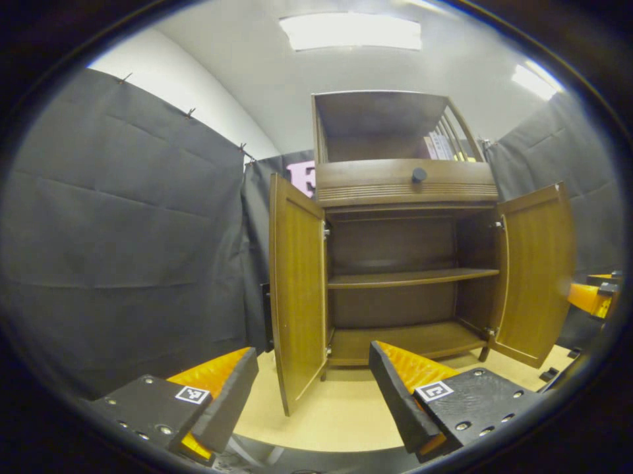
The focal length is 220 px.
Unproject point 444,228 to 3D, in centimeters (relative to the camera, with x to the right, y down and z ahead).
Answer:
(59.8, -5.0, 85.9)

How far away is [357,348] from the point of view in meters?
0.690

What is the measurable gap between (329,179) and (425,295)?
0.732 meters

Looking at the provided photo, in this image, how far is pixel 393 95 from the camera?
27.70 inches

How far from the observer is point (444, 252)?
2.783 feet

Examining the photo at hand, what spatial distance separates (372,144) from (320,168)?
1.842ft

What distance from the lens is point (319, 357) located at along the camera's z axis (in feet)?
1.857

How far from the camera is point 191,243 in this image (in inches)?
42.13

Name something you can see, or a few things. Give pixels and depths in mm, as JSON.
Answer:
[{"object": "brown wooden shoe cabinet", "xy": [405, 191], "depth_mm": 579}]

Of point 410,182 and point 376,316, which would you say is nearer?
point 410,182

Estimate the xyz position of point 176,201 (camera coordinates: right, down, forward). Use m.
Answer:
(-0.789, -0.233, 0.991)

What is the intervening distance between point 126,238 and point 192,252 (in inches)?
16.79

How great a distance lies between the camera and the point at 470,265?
709 mm

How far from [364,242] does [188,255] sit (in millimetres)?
952

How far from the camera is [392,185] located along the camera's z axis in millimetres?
590

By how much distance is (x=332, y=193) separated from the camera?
24.46 inches
